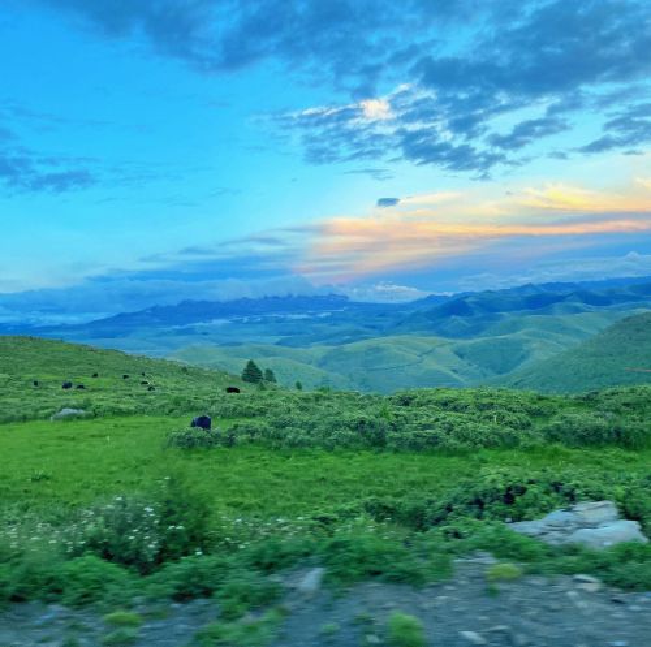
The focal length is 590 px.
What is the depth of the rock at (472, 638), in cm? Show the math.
Opposite edges: (460, 631), (485, 643)
Real span ≈ 32.4 cm
Span in the image = √((485 - 460)² + (643 - 631)²) = 28 px
Distance = focal length · real span / span in the image = 590 · 32.4 / 28 = 682.7 cm
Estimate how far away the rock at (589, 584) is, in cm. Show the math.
Opposite edges: (572, 577), (601, 588)
Real span ≈ 43.2 cm
Span in the image = √((601 - 572)² + (588 - 577)²) = 31 px
Distance = focal length · real span / span in the image = 590 · 43.2 / 31 = 822.2 cm
